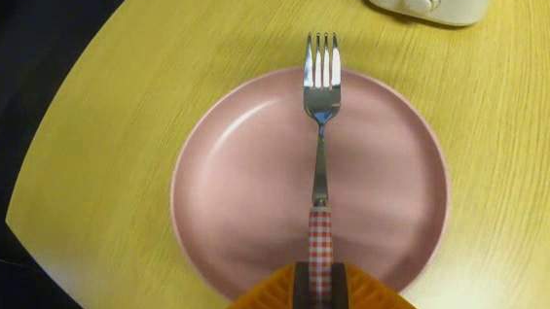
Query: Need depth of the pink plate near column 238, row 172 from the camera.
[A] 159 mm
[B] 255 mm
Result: [B] 255 mm
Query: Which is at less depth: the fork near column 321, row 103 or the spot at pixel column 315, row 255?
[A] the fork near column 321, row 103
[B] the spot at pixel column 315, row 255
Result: [B] the spot at pixel column 315, row 255
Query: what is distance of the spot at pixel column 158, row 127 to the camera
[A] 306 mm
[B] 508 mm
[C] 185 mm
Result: [A] 306 mm
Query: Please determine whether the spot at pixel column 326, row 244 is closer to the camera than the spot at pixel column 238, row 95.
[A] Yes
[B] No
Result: [A] Yes
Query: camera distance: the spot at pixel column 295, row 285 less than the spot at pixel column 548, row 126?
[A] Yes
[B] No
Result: [A] Yes
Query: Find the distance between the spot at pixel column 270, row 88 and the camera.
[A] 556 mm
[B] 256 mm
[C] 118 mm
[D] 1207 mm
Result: [B] 256 mm
